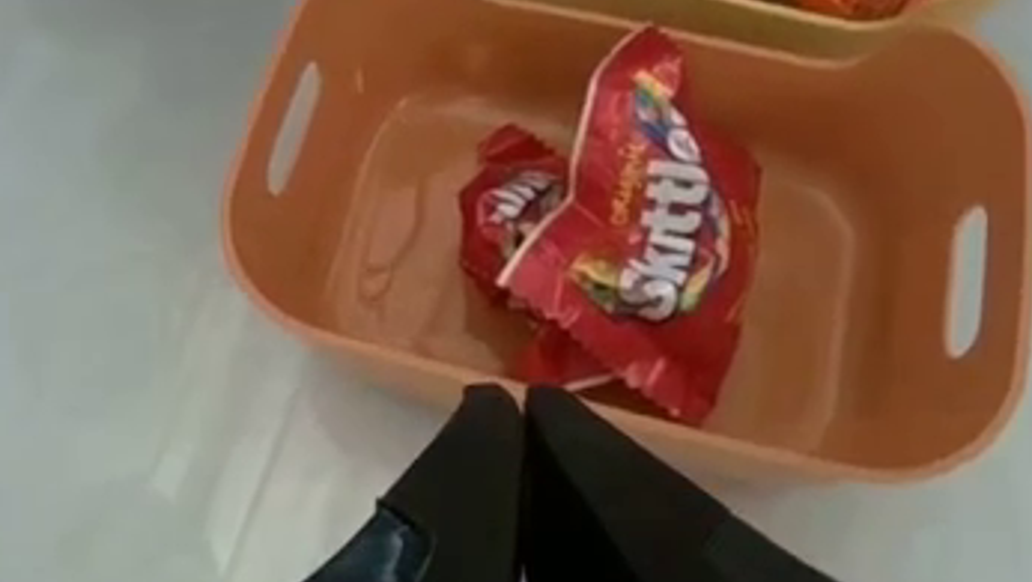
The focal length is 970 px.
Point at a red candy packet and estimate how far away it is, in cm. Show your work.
Position in the image: (633, 267)
Edges: (571, 178), (752, 263)
Size in the image = √((752 - 571)² + (263 - 178)²) = 200 px
Actual size ≈ 4.6 cm
Depth = focal length · actual size / size in the image = 970 · 4.6 / 200 = 22.3 cm
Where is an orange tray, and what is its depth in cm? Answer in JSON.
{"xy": [422, 61], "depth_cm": 25.0}
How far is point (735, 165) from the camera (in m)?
0.230
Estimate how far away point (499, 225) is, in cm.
21.4
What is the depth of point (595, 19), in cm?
23.0
